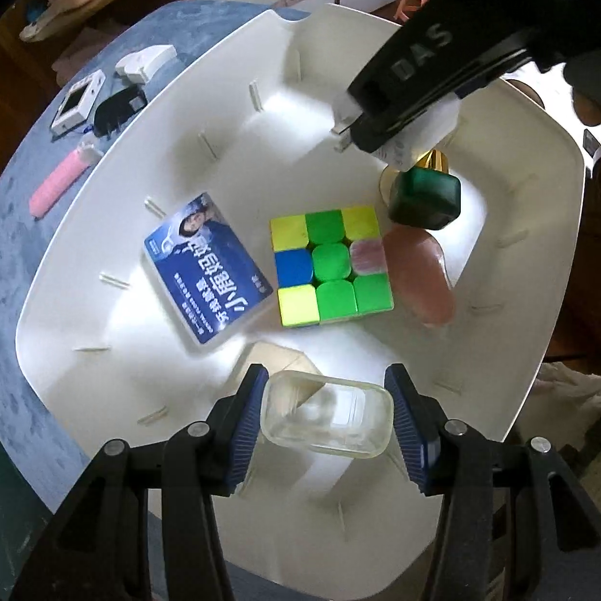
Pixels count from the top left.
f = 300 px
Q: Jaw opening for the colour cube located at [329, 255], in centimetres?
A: Roughly 5.2 cm.
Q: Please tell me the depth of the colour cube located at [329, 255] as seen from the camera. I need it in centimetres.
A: Roughly 13.9 cm.
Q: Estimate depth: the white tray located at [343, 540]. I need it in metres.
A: Roughly 0.135 m.
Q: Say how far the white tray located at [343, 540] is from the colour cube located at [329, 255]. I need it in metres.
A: Roughly 0.168 m.
